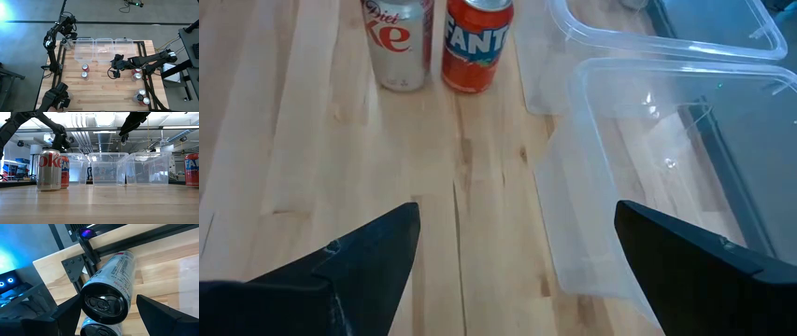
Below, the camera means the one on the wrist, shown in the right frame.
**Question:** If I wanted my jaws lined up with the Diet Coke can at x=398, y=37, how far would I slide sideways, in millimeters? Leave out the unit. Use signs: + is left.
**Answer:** 100

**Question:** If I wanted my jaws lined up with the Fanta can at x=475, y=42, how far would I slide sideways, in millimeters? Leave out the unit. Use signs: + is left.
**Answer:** 31

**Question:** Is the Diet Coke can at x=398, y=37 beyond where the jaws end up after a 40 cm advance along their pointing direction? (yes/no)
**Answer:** no

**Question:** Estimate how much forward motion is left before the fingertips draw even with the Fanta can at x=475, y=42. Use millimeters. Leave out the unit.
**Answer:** 219

